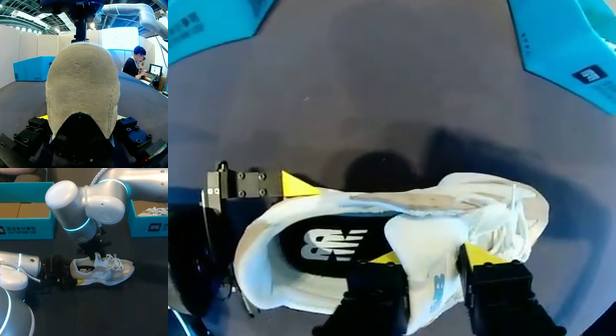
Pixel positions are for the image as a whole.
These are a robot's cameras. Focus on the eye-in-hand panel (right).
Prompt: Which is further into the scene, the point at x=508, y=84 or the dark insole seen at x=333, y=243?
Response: point at x=508, y=84

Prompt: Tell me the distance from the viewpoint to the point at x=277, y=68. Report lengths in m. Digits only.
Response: 0.200

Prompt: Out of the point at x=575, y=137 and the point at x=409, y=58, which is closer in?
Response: point at x=409, y=58

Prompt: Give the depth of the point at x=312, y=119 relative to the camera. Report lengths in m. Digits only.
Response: 0.204

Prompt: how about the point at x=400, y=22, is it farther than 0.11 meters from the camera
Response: yes

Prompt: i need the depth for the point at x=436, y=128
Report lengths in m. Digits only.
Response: 0.221

